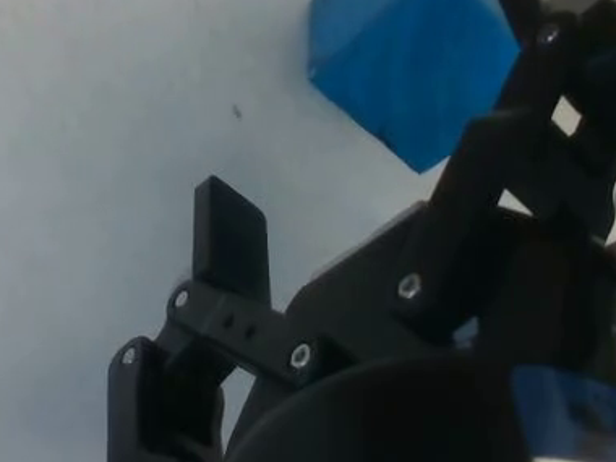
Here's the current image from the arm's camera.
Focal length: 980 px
camera to the blue cube at (412, 31) distance pls
In centimeters, please. Just the number.
26.3
How far does the blue cube at (412, 31) sit from the point at (70, 60)? In centimeters, please. Just the number.
12.6
How far into the scene is the point at (39, 381), counting from the camera? In centimeters, please. Just the number.
43.2
